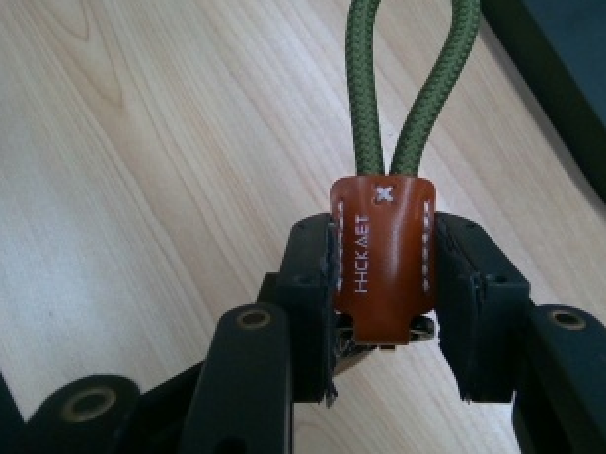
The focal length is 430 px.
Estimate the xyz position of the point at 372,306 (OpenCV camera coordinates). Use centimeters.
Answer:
(1.5, 1.7, 9.1)

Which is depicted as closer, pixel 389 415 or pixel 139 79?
pixel 389 415

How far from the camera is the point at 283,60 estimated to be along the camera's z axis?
8.51 inches

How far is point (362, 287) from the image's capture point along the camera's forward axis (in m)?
0.092

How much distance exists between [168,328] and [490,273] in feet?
0.531

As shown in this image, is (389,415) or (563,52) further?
(563,52)

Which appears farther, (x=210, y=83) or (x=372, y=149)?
(x=210, y=83)

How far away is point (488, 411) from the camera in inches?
7.30

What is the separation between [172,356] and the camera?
0.198m

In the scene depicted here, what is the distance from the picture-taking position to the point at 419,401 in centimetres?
18.8

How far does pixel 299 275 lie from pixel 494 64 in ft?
0.623

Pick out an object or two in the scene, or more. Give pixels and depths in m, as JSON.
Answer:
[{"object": "keychain", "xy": [383, 259], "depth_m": 0.091}]

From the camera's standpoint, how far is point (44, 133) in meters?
0.217

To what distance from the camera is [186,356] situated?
197mm

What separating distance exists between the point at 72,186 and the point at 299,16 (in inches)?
5.44

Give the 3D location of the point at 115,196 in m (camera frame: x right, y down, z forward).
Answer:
(-0.087, -0.014, 0.210)

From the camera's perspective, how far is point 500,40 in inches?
8.31

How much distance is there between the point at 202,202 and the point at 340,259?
127mm
